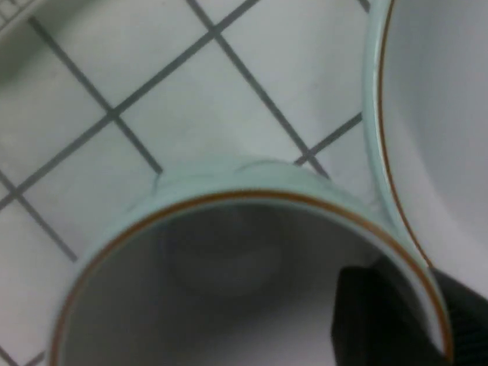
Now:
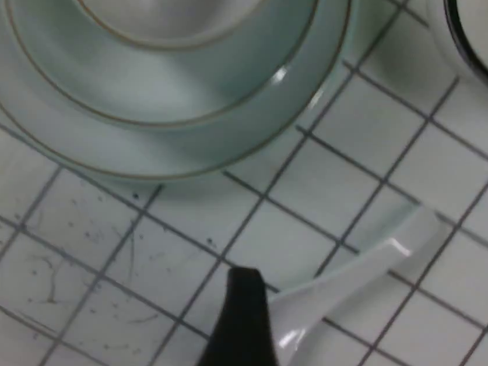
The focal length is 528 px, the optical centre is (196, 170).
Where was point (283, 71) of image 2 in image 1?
out of view
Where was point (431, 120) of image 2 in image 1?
out of view
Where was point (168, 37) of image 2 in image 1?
out of view
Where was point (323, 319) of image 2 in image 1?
out of view
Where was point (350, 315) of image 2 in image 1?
out of view
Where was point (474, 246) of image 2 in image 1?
out of view
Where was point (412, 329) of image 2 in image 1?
out of view
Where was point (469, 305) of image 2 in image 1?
out of view
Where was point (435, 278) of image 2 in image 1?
out of view
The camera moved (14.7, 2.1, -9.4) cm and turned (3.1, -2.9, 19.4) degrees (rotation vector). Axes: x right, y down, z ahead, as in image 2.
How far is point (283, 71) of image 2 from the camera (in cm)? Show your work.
Match in image 1: out of view, so can't triangulate
Estimated depth ~ 25.3 cm
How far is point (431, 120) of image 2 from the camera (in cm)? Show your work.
Match in image 1: out of view, so can't triangulate
Estimated depth ~ 27.2 cm
